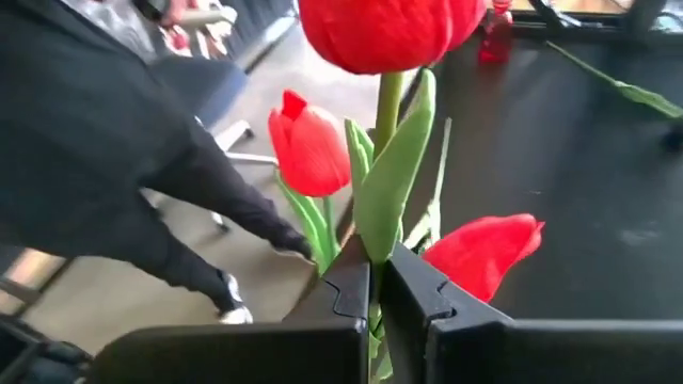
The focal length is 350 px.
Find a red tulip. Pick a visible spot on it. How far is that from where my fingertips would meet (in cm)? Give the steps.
Where the fingertips would meet: pixel (381, 251), depth ~ 10.9 cm
Red tulip: pixel (310, 145), depth ~ 14.0 cm
Ahead = object depth - fingertip depth = 14.0 - 10.9 = 3.1 cm
Right of the fingertips ~ -2.6 cm
Down from the fingertips ~ -3.7 cm
Straight-line distance = sqrt(ahead**2 + right**2 + down**2) = sqrt(3.1**2 + (-2.6)**2 + (-3.7)**2) = 5.5 cm
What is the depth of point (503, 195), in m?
0.51
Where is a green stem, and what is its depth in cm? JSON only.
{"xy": [392, 79], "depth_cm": 8.6}
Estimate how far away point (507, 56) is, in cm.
69.4
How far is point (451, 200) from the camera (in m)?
0.51
